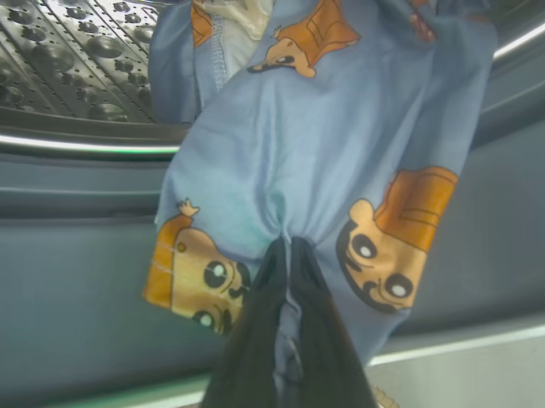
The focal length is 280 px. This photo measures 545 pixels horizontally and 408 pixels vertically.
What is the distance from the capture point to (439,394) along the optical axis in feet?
1.051

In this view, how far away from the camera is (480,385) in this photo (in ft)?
1.054

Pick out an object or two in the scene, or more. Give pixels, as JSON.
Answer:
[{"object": "steel drum", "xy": [47, 57]}, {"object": "grey-blue seal", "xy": [47, 255]}, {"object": "clothes", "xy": [319, 148]}]

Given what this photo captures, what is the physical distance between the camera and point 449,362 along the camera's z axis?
33.2 centimetres

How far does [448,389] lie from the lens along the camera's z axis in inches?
12.68

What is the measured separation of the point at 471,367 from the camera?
0.329 meters

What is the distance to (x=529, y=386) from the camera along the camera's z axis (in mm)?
318

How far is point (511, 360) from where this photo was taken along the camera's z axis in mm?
330
